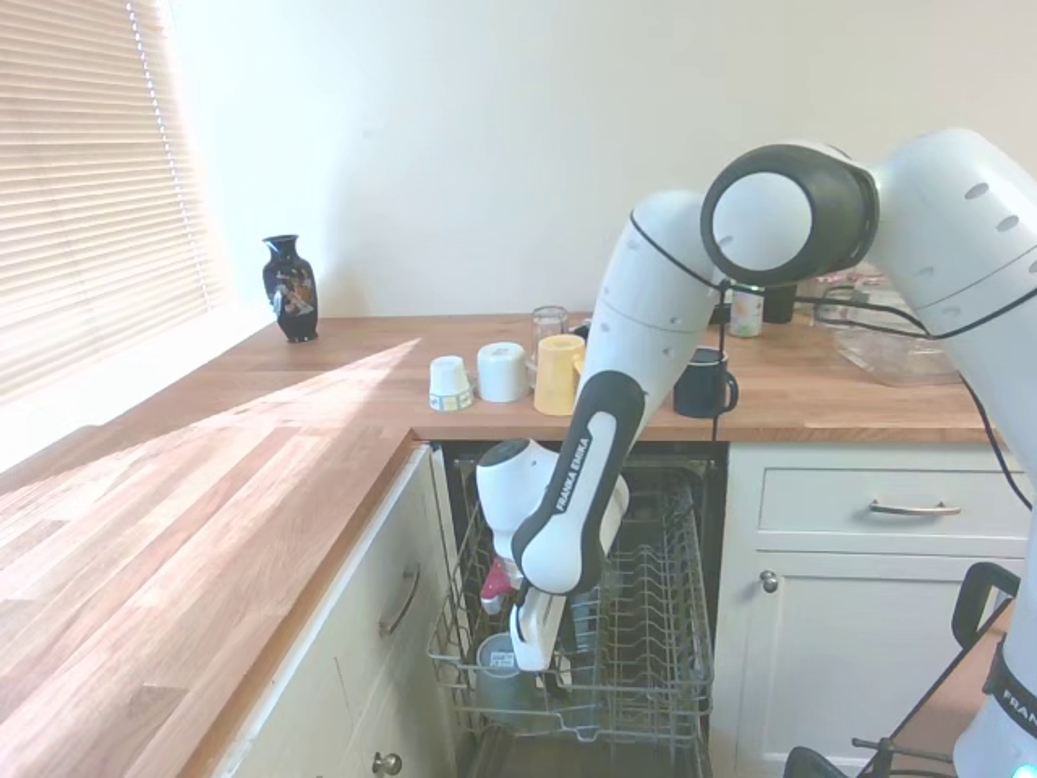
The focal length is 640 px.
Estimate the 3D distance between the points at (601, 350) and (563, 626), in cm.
47.4
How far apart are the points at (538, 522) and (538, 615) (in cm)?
16.9
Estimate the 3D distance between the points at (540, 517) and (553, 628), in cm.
22.7
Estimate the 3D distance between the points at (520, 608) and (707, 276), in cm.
42.9
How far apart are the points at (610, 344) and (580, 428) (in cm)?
8.5
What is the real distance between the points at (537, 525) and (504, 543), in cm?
14.0
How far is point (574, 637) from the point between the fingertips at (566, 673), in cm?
4.9
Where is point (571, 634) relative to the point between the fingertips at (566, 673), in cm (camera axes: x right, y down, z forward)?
0.9, -4.4, 2.4
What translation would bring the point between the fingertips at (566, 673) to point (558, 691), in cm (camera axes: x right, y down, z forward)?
-1.4, 0.0, -5.2
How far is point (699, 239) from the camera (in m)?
0.561
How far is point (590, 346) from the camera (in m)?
0.633
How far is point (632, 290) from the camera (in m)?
0.591
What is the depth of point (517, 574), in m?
0.787
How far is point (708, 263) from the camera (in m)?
0.571
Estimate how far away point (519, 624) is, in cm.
73.9
